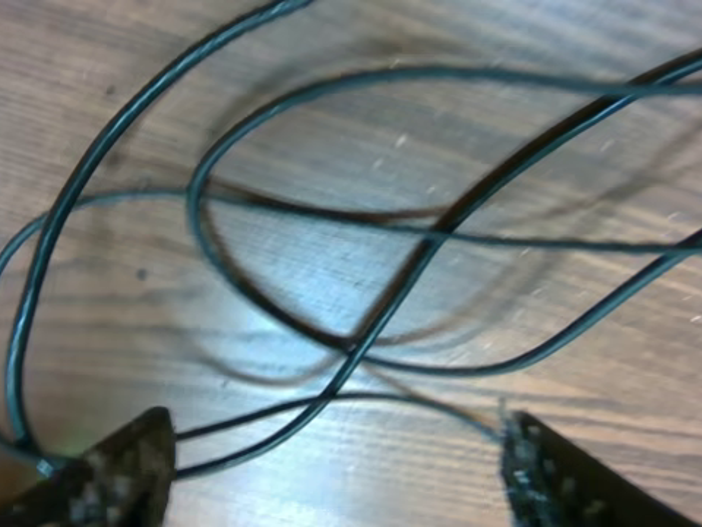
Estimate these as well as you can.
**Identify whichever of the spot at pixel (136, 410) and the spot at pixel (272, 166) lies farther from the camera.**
spot at pixel (136, 410)

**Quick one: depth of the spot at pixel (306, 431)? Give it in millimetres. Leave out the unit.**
222

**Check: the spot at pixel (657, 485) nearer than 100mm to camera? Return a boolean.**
False

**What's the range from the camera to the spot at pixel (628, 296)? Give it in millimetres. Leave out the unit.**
175

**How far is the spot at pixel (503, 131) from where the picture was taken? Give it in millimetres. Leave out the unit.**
151

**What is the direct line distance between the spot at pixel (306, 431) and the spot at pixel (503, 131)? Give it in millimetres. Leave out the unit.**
156

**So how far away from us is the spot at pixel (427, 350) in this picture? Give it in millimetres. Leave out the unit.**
194

